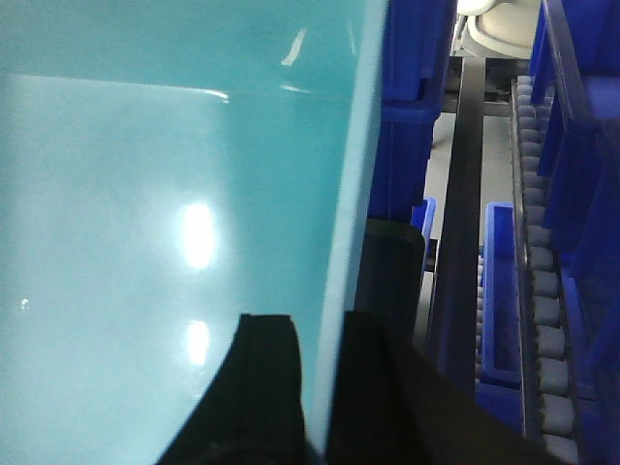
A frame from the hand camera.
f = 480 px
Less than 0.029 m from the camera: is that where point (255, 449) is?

nope

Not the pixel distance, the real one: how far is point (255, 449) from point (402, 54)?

0.392 m

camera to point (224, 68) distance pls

0.220 m

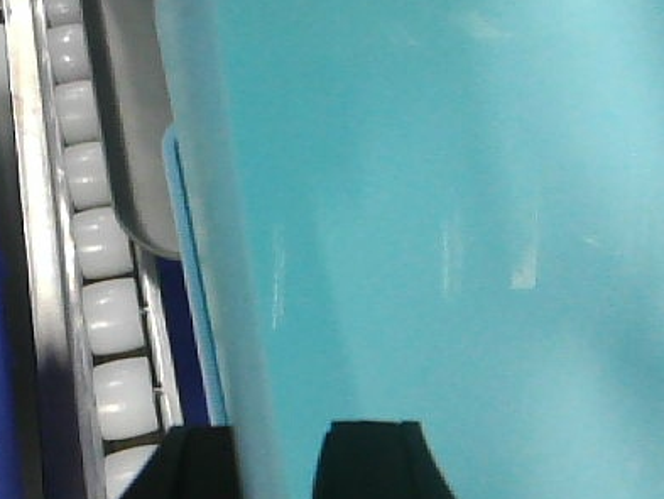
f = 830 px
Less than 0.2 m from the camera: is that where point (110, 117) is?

nope

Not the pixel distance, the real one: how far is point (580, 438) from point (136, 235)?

0.236 m

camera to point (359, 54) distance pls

0.217 m

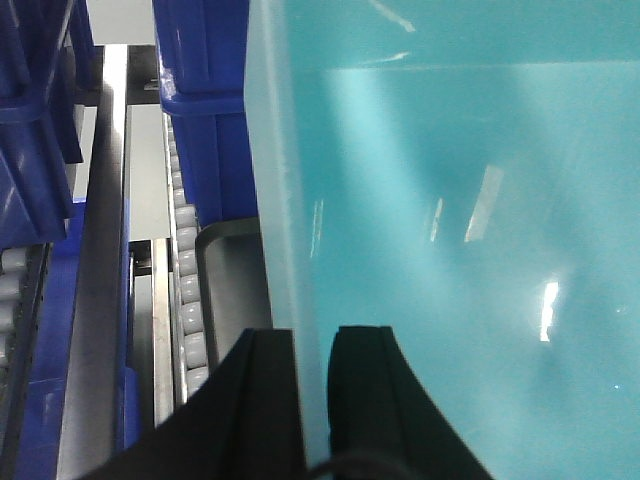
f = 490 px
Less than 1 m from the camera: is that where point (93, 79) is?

yep

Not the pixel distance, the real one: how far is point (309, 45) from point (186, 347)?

0.344 m

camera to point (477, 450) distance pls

0.208 m

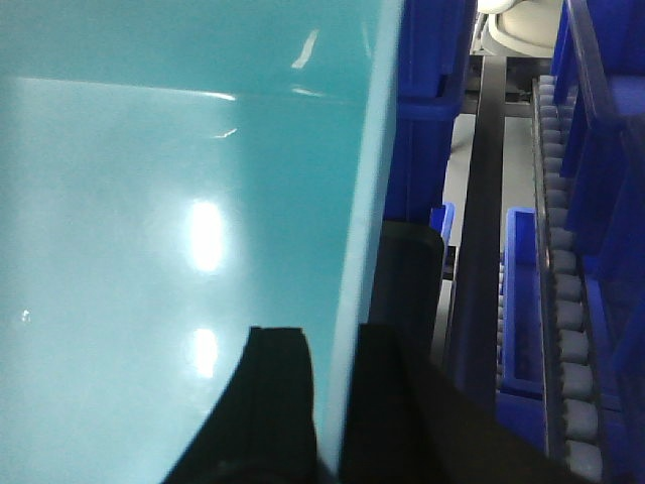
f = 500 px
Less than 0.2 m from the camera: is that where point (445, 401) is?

yep

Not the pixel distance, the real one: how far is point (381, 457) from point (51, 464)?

0.180 m

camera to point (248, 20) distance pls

0.205 m

